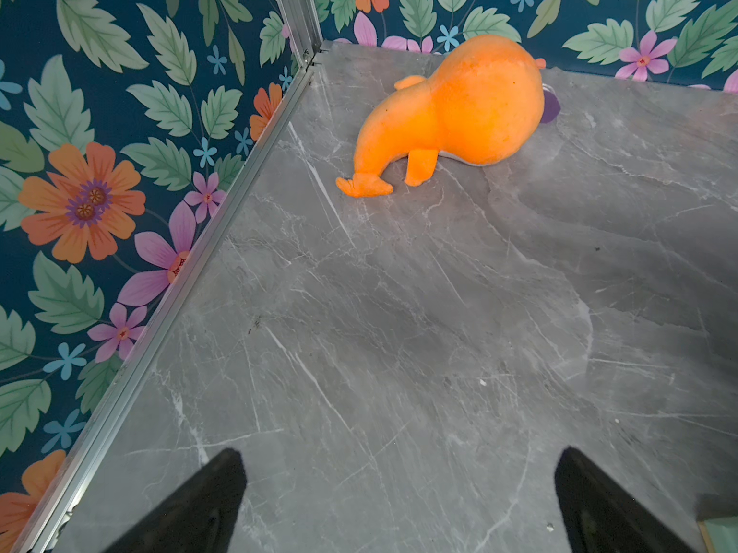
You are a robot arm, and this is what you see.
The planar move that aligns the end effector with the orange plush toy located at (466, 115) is 5.8 cm right and 8.1 cm up.
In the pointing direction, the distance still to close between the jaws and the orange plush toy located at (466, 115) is 27.8 cm.
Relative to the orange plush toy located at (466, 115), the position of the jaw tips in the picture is lower.
